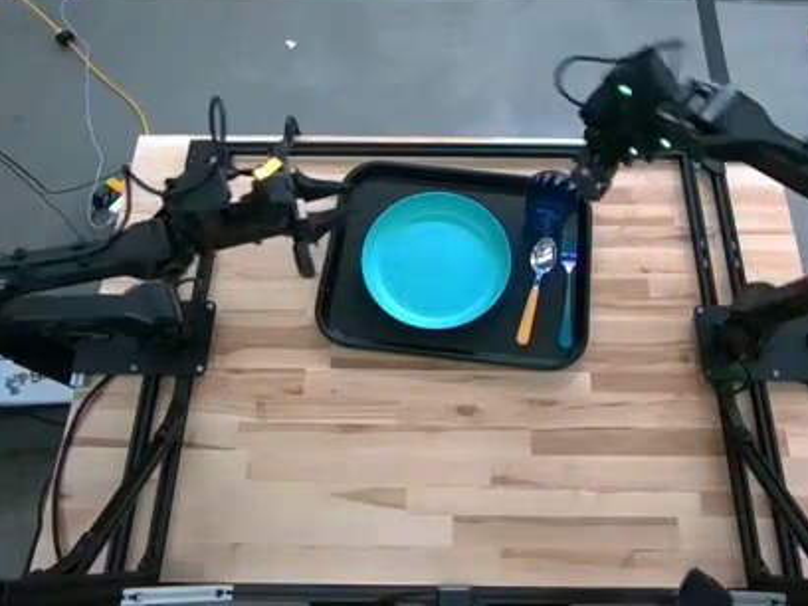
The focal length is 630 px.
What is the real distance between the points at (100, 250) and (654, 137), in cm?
68.6
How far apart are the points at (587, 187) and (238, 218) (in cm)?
45.5
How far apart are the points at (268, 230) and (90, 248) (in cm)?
20.8
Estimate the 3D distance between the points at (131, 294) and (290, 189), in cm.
28.1
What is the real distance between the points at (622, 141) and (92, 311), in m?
0.738
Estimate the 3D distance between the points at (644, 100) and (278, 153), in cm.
46.9
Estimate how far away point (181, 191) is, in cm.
73.6
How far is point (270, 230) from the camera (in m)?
0.821
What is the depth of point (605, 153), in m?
0.868
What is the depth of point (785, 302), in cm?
83.6
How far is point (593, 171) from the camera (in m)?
0.836
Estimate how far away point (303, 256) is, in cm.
79.4
